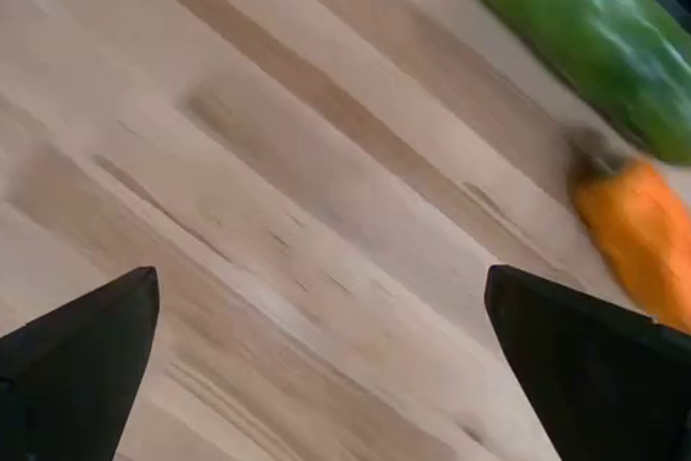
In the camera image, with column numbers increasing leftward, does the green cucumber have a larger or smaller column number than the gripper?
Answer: smaller
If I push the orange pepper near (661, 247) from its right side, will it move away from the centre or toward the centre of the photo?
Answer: toward the centre
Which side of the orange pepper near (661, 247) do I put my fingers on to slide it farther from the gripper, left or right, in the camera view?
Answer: left
